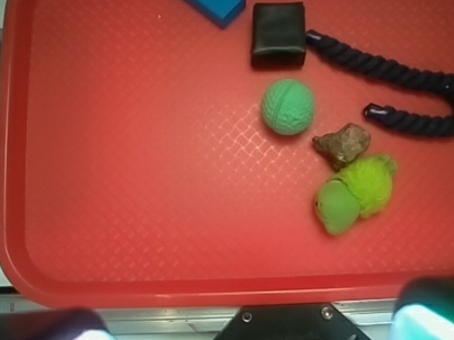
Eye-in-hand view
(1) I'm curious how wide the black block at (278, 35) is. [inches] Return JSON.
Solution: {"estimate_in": 1.7}
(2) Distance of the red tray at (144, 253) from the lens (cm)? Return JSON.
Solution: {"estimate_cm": 30.0}
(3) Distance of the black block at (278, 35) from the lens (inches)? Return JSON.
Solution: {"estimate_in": 11.9}
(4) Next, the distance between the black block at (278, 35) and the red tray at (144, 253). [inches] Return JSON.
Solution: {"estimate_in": 8.2}
